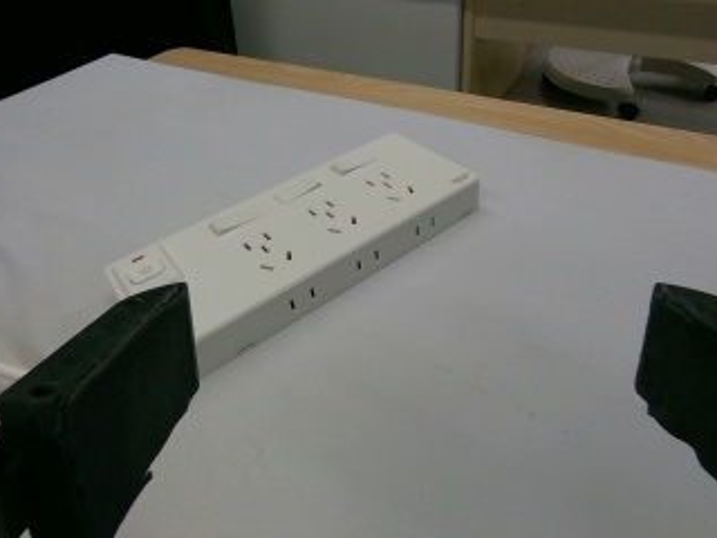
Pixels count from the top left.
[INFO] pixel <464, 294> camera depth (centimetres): 26.3
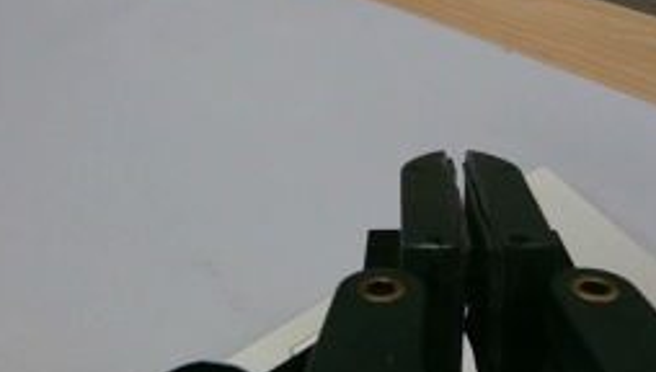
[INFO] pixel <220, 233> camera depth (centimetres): 23.1
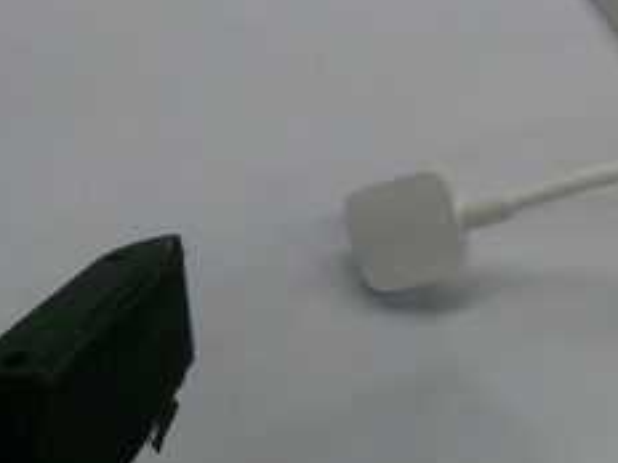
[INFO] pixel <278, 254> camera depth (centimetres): 21.6
